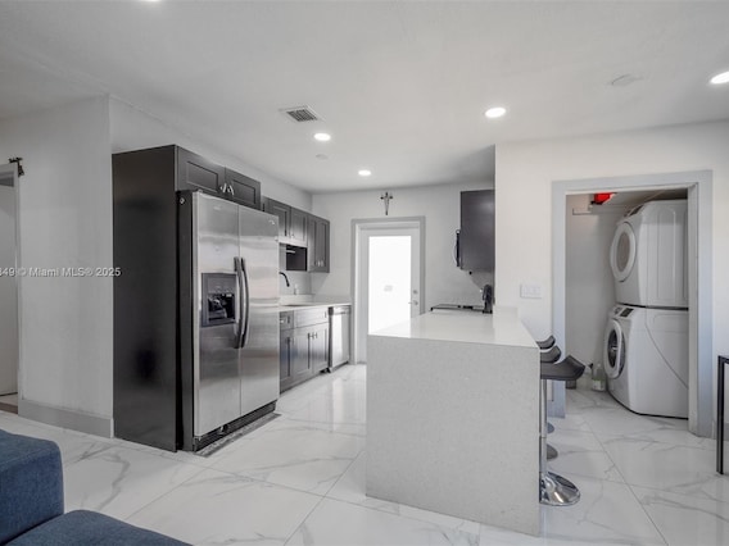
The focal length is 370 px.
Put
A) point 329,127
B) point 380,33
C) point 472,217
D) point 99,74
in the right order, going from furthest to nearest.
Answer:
1. point 472,217
2. point 329,127
3. point 99,74
4. point 380,33

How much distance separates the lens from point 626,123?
307cm

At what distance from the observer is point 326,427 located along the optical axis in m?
3.12

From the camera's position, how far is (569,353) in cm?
435

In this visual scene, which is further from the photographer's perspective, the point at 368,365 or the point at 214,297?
the point at 214,297

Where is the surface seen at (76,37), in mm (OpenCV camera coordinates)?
(-1626, -1329, 2084)

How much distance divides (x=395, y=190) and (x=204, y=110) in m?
3.01

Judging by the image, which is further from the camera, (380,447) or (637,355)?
(637,355)

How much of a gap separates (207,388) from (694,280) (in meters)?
4.04

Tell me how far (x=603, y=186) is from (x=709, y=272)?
3.53 ft

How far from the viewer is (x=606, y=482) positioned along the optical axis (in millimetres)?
2279

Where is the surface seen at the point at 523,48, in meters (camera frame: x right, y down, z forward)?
(0.90, -1.29, 2.09)

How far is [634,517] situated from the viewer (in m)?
1.94

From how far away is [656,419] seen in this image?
11.0ft

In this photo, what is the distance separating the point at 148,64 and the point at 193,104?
1.69 ft

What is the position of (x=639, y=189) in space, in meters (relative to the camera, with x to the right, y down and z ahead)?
(2.43, -0.74, 3.22)

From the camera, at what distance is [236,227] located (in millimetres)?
2937

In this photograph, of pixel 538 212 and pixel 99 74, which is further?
pixel 538 212

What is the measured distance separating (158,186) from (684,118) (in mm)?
4141

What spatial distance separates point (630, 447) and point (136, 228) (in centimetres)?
406

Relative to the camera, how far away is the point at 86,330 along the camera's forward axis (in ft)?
9.52

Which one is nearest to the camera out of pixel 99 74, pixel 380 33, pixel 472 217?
pixel 380 33

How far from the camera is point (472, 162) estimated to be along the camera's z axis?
4164 mm
